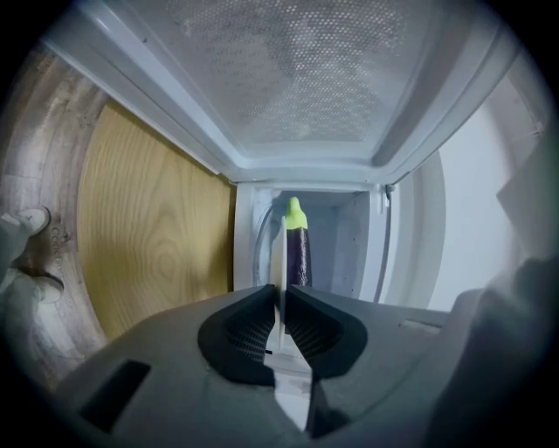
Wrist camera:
**Question:** At what distance from the camera does the point at column 196, row 152 appear? (in centimetres) A rough figure will do. Spell it out.
**Answer:** Twelve centimetres

**Question:** Okay, how far behind the point at column 307, row 118 does the point at column 336, row 290 sit? (in centimetres) A rough figure will do. Spell it out.
**Answer:** Twenty-six centimetres

**Question:** What's the depth to the point at column 356, row 146? (in centimetres) A rough figure will do. Spell it out.
**Answer:** Ten centimetres

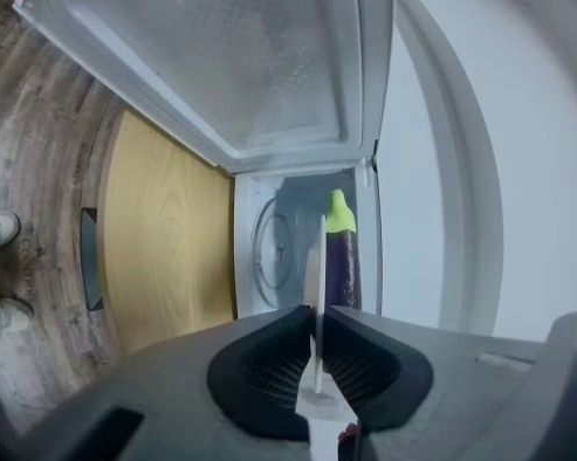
**Question:** At what distance from the camera does the point at column 255, row 148 appear? (in centimetres) A rough figure will do. Spell it out.
**Answer:** Twenty-three centimetres

**Question:** What's the depth to the point at column 474, row 215? (in centimetres) A rough figure will do. Spell it out.
**Answer:** Forty-eight centimetres

